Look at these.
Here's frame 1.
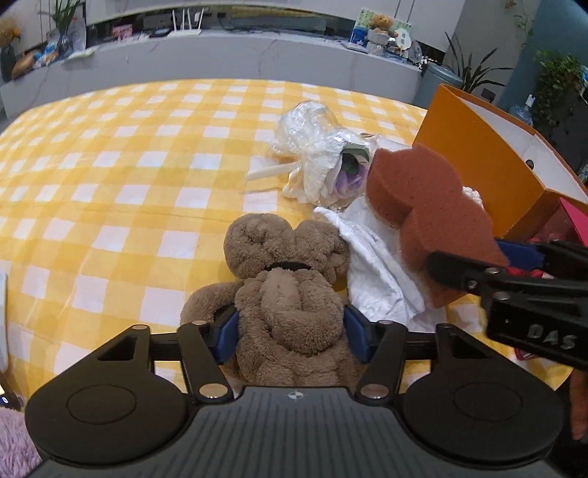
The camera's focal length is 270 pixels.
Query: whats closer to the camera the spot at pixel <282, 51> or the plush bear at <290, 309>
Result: The plush bear at <290, 309>, by the look of it.
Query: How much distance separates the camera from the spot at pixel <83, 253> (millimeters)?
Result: Estimated at 185 mm.
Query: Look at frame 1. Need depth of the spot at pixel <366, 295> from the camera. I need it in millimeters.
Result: Roughly 172 mm from the viewpoint.
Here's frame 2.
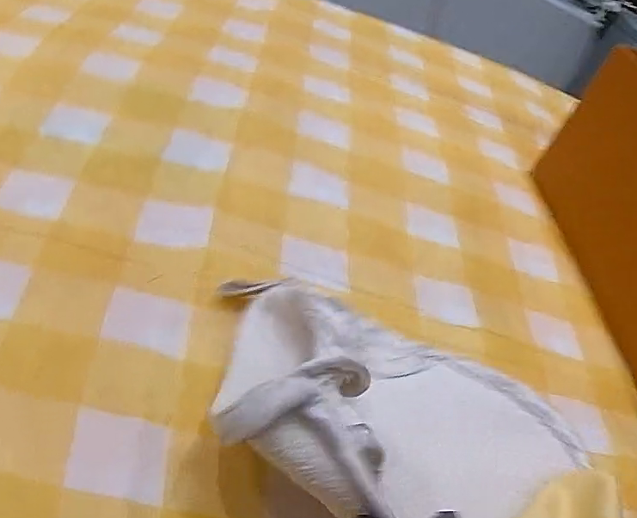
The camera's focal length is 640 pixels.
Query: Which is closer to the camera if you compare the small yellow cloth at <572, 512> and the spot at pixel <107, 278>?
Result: The small yellow cloth at <572, 512> is in front.
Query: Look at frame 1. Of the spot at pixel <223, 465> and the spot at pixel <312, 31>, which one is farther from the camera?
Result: My answer is the spot at pixel <312, 31>.
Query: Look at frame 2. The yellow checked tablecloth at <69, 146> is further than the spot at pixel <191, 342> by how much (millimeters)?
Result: About 55 mm.
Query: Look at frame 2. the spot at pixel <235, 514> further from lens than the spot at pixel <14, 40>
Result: nope
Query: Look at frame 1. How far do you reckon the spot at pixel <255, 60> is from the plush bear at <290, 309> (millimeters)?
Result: About 1637 mm.
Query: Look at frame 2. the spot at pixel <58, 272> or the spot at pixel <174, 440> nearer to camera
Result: The spot at pixel <174, 440> is closest.
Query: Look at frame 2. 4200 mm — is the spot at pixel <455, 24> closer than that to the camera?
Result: yep
